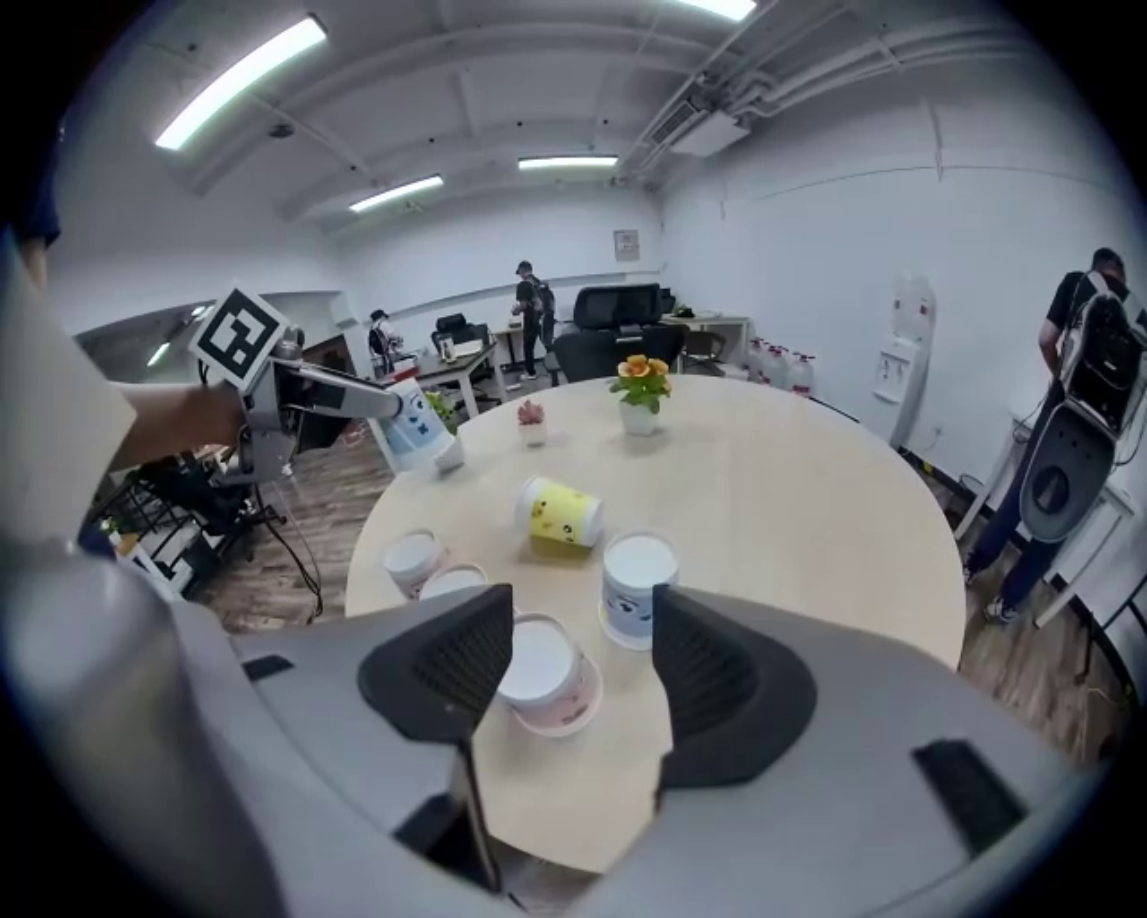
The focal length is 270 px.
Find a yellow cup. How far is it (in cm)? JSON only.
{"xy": [556, 511], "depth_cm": 27.7}
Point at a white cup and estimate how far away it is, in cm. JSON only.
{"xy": [638, 560], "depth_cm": 18.1}
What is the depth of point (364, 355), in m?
4.01
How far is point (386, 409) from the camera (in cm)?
21.9
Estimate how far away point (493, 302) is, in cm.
409.1
